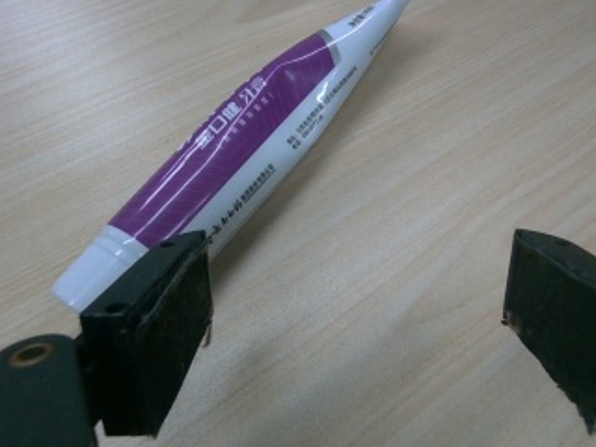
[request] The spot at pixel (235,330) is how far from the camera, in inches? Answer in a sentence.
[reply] Along the camera's viewing axis, the spot at pixel (235,330) is 5.0 in out.
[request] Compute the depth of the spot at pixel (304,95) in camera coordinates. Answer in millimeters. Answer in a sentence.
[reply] The camera is separated from the spot at pixel (304,95) by 149 mm.
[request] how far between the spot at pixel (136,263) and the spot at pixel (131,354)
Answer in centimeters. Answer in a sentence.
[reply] The spot at pixel (136,263) and the spot at pixel (131,354) are 2.2 cm apart.
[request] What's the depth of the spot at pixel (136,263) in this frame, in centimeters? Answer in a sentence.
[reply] From where the picture was taken, the spot at pixel (136,263) is about 8.2 cm away.
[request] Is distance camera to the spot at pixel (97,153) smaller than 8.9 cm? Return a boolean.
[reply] false
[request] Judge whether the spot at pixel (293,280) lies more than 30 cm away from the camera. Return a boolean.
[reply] false
